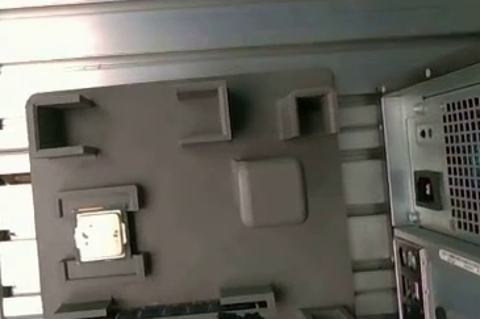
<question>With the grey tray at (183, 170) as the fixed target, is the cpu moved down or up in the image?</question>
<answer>Up.</answer>
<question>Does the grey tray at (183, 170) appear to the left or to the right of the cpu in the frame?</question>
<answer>Right.</answer>
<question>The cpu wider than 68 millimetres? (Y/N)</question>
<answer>N.</answer>
